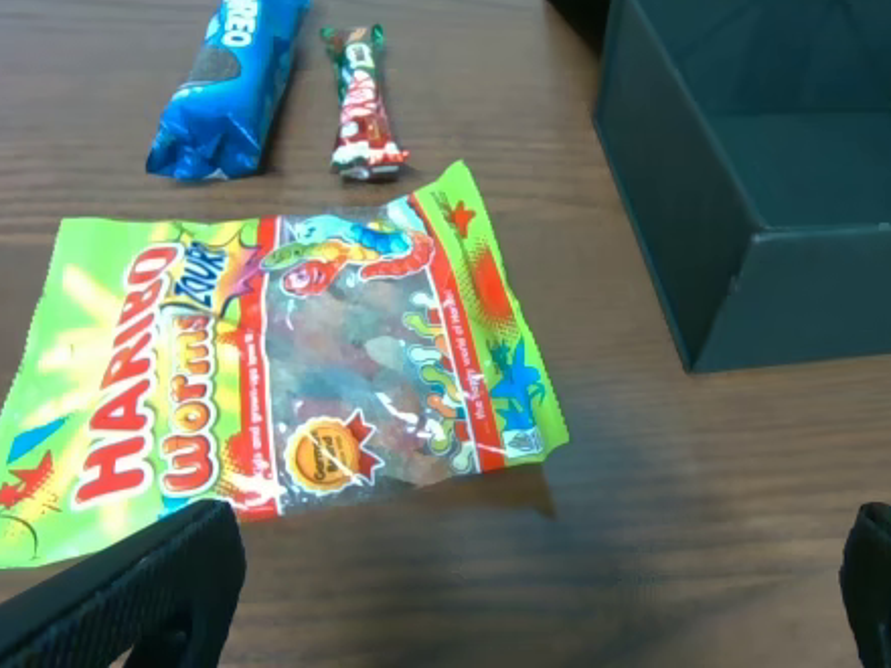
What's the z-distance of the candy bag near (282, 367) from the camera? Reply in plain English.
Relative to the camera, the candy bag near (282, 367) sits at a depth of 23.0 cm.
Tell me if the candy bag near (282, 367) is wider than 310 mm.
No
